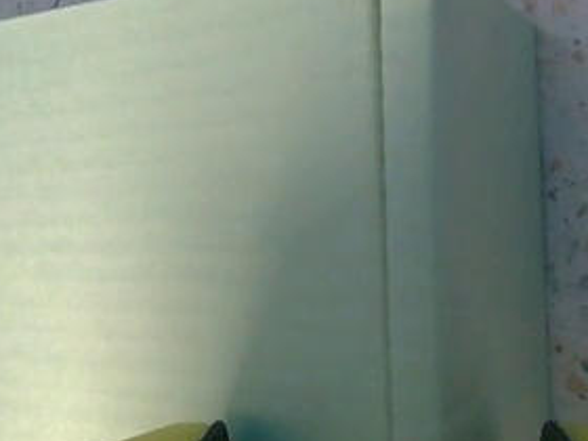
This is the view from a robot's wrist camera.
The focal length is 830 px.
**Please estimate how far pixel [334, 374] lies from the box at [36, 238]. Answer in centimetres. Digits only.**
5

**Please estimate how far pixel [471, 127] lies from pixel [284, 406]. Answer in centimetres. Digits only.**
4

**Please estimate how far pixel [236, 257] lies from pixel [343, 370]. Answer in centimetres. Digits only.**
2

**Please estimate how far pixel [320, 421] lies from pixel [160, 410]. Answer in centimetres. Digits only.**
2

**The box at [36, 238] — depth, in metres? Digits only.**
0.11

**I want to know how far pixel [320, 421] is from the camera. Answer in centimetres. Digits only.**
9

